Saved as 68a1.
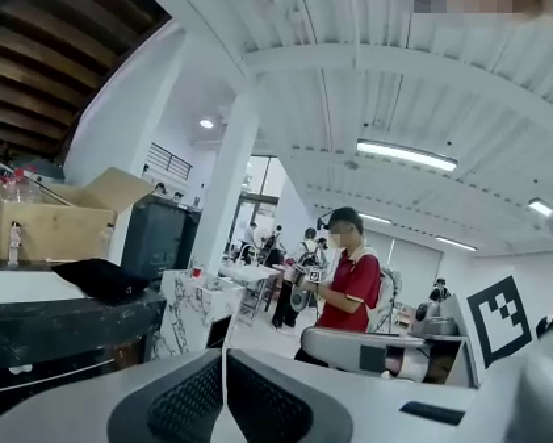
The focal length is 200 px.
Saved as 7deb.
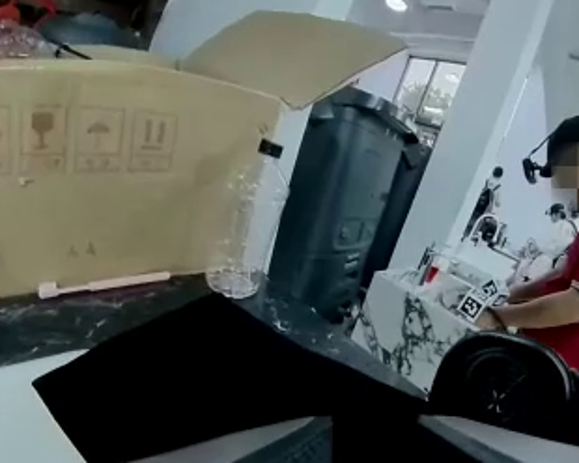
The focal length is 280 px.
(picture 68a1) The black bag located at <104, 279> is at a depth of 0.5 m.
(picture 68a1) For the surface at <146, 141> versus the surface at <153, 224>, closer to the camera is the surface at <146, 141>.
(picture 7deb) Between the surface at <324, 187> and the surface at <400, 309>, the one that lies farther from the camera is the surface at <324, 187>.
